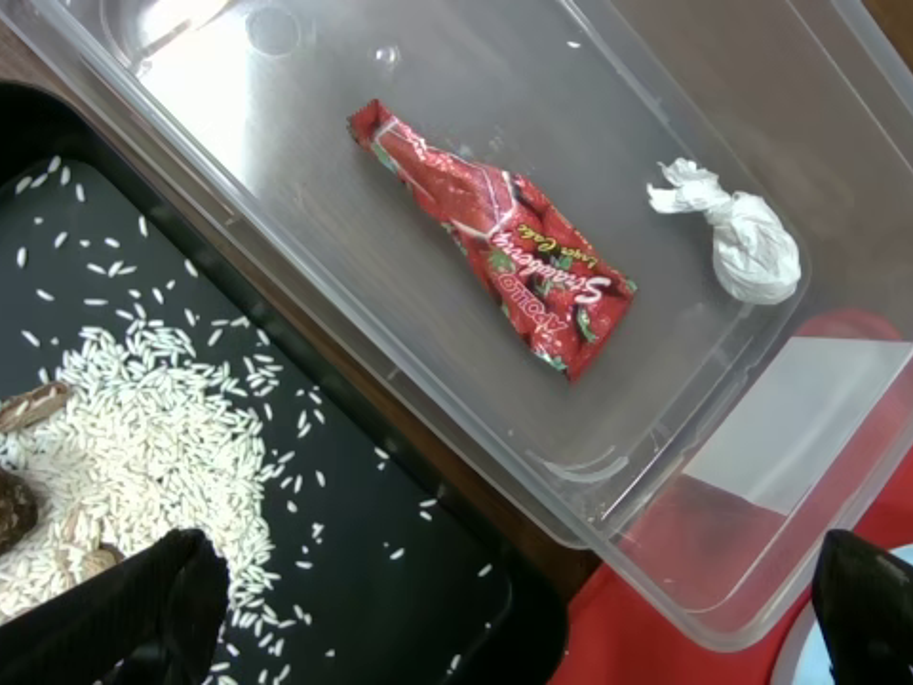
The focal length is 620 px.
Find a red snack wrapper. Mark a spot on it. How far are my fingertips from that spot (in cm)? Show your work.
Where the fingertips would meet: at (514, 562), depth ≈ 9.5 cm
Red snack wrapper: at (563, 293), depth ≈ 26.0 cm
Ahead = object depth − fingertip depth = 26.0 − 9.5 = 16.5 cm
Right of the fingertips ≈ 1.9 cm
Down from the fingertips ≈ -5.5 cm
Distance = √(ahead² + right² + down²) = √(16.5² + 1.9² + (-5.5)²) = 17.5 cm
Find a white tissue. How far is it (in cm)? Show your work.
Location: (757, 269)
Opposite edges: (672, 164), (790, 296)
Span in pixels = √((790 − 672)² + (296 − 164)²) = 177 px
Real span ≈ 7.9 cm
Distance = focal length × real span / span in pixels = 620 × 7.9 / 177 = 27.7 cm
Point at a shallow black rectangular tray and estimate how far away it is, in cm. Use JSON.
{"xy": [425, 615], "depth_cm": 25.0}
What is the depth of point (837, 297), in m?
0.275
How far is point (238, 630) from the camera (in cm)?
22.8
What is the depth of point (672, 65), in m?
0.278
